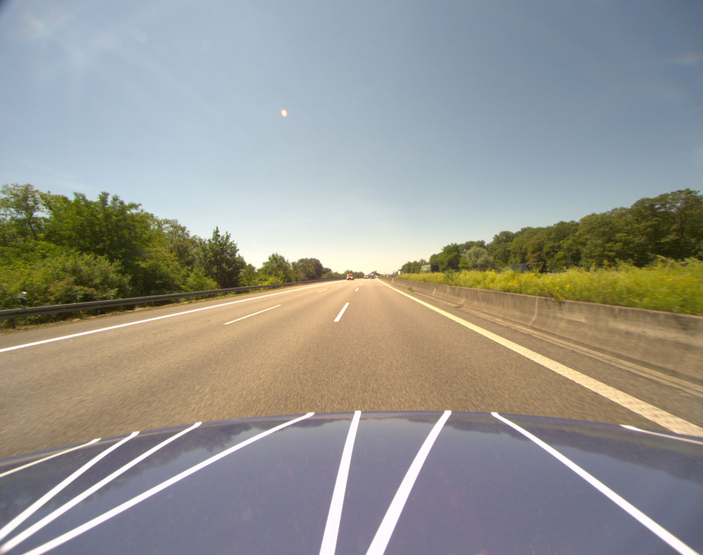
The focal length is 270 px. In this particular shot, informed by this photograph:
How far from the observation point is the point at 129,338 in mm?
7943

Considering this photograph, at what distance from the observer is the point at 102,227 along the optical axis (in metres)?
18.0

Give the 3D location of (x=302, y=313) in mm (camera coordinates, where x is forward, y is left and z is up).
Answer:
(12345, 2258, -1657)

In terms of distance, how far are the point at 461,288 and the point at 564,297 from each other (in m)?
6.98

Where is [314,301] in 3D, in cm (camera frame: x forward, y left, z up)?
(1780, 243, -158)

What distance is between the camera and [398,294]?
20182 millimetres

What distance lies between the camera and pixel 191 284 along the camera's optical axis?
22.8m

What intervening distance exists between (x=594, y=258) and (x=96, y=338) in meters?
100

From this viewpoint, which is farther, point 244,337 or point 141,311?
point 141,311

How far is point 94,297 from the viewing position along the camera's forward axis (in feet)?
45.2

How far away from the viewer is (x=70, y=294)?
12.6 m

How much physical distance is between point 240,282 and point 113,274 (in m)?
22.0

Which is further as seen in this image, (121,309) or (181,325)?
(121,309)

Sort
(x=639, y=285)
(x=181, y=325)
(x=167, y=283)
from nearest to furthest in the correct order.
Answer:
(x=639, y=285)
(x=181, y=325)
(x=167, y=283)

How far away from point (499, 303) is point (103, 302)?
1841 centimetres

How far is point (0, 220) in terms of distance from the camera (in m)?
42.2

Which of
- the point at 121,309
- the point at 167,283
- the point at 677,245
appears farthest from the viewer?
the point at 677,245

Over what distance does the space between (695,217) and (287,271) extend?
10250 cm

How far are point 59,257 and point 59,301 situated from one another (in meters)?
5.89

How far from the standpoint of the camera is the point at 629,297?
4.69 meters

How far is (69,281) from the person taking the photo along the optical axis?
1256cm

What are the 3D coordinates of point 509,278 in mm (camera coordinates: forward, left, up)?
(11513, -6955, -75)

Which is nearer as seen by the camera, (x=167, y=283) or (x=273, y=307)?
(x=273, y=307)
